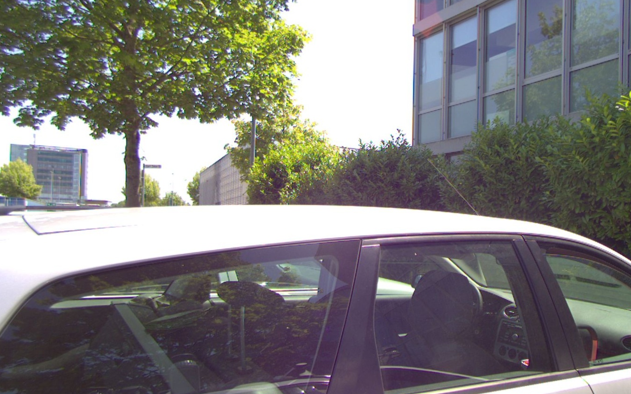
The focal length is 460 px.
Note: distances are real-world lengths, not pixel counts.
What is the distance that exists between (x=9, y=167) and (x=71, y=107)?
78460mm

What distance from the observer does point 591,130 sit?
5.17m

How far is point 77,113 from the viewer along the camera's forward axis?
34.3ft

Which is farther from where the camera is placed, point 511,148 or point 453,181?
point 453,181

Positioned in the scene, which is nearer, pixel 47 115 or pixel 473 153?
pixel 473 153

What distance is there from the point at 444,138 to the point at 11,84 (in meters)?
9.86

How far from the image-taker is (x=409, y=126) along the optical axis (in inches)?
549

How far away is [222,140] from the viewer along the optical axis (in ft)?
65.8

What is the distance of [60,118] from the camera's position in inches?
423

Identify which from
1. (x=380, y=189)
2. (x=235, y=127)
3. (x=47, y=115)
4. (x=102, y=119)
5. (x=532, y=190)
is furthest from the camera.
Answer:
(x=235, y=127)

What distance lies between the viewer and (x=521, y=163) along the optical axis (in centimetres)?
675

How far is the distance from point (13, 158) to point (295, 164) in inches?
3176

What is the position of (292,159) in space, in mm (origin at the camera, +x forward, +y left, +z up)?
(13070, 620, 995)

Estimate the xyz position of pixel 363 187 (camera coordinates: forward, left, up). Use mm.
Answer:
(9066, -950, 170)

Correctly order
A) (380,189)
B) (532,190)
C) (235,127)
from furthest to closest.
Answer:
(235,127) > (380,189) > (532,190)

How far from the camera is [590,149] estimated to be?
5.17m

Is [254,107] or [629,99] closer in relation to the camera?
[629,99]

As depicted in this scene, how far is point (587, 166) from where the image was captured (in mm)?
5138

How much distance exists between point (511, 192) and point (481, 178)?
78cm

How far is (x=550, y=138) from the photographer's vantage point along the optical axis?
5874mm

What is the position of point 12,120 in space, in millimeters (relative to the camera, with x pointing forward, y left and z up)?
(10759, 6617, 1592)

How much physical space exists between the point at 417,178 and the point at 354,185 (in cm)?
127

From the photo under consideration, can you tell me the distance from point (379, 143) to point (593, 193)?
4.92 metres
